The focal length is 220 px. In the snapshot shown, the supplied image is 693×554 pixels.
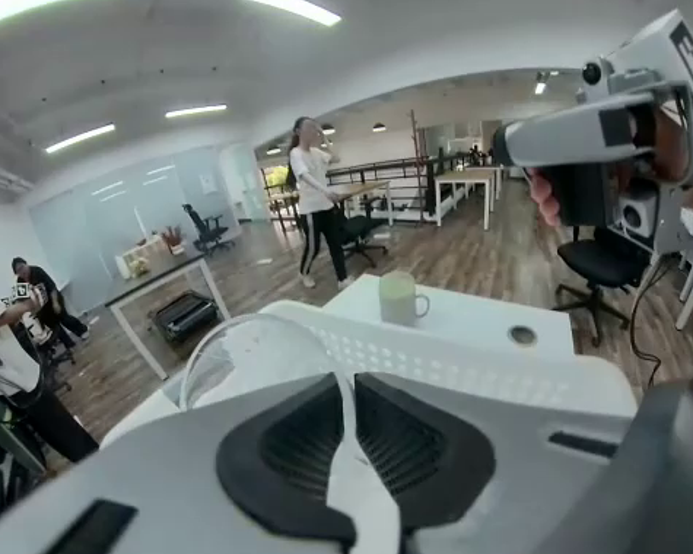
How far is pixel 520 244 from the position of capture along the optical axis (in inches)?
89.62

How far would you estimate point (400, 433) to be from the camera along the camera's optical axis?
0.070 metres

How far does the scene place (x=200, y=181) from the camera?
4236 millimetres

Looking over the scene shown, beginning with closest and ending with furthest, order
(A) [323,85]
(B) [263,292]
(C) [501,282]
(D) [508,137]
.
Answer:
(D) [508,137], (C) [501,282], (B) [263,292], (A) [323,85]

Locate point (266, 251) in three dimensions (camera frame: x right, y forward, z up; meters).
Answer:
(-1.409, 3.725, 0.443)

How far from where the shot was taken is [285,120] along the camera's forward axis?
409.5 centimetres

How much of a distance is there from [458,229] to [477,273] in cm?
130.7

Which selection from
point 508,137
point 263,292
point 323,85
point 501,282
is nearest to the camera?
point 508,137

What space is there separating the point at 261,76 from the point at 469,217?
5.266m

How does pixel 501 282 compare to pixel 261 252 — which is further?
pixel 261 252

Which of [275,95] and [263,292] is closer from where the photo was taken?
[263,292]

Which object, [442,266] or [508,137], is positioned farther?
[442,266]

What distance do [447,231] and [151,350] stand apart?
4.018 meters

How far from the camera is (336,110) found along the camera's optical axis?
3.397 meters

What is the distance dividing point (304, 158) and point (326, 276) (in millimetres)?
1328

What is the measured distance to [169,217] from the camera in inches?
154.07

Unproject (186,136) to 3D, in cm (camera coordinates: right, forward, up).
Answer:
(-354.2, 368.4, 305.1)

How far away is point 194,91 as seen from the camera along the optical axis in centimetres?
317.2

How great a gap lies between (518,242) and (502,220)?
3.034ft

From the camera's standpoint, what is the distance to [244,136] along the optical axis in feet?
15.343

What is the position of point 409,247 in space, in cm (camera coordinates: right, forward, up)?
(82.2, 279.7, 39.1)

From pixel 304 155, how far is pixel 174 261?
136.4cm

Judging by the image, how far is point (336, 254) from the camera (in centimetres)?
214.0
